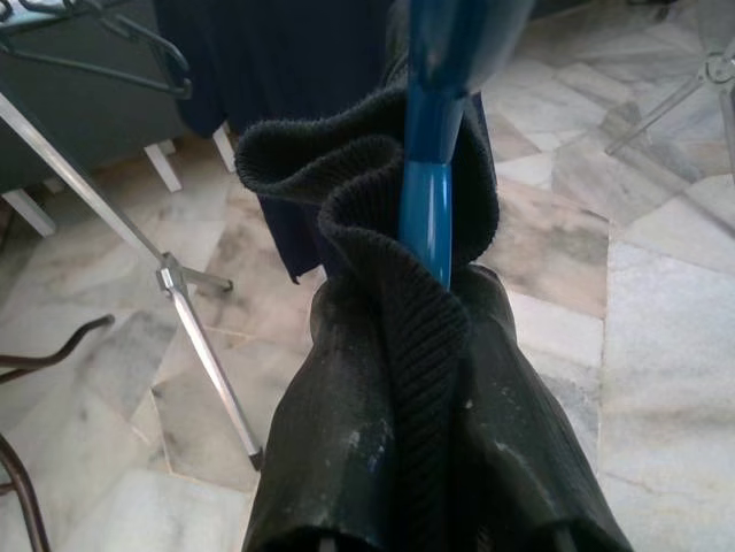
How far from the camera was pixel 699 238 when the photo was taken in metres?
0.98

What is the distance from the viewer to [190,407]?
90.0 cm

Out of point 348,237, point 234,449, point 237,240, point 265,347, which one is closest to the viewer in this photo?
point 348,237

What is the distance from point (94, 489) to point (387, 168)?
0.99 metres

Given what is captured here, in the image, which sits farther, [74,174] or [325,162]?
[74,174]

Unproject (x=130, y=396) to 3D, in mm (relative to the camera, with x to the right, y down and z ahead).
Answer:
(-488, 241, 938)

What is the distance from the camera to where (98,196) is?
0.57 metres

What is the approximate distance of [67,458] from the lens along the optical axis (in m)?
0.87

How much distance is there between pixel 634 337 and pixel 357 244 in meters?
0.94

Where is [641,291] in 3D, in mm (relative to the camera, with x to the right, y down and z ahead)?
(552, 26, 919)

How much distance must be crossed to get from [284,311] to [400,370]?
0.98 meters

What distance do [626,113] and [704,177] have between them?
1.043ft

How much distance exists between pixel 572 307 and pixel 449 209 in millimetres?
937

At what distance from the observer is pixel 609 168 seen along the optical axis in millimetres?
1164

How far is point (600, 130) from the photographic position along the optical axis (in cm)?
127.0

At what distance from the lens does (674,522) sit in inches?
26.32

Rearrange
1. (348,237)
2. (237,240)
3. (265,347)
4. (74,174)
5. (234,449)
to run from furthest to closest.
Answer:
(237,240), (265,347), (234,449), (74,174), (348,237)

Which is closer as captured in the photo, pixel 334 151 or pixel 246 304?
pixel 334 151

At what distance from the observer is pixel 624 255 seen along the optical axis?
0.98m

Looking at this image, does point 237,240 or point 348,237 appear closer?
point 348,237

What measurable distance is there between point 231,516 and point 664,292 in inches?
35.84

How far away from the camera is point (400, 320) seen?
63 millimetres

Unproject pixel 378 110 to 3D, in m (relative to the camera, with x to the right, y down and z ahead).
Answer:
(0.002, -0.030, 0.083)
